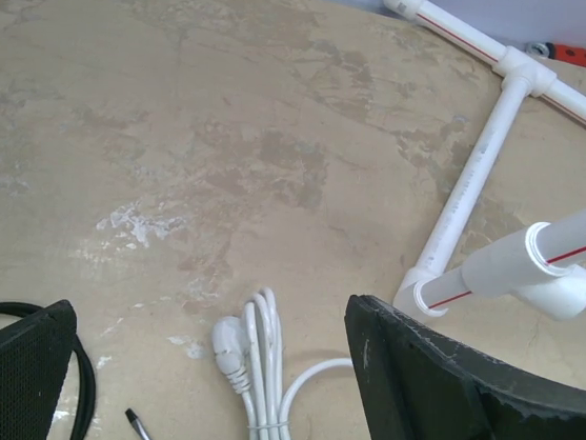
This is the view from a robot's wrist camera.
(1) Taking the spot at (0, 283) as the reference, how far behind it is the spot at (260, 0) in depth? Answer in a sentence.
Solution: It's 210 millimetres farther away.
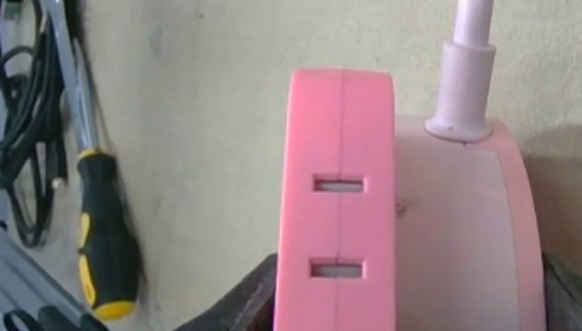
(2) Taking the spot at (483, 203) as the reference, how far behind it is the spot at (22, 159) in depth? Answer in a sentence.
Solution: It's 455 millimetres farther away.
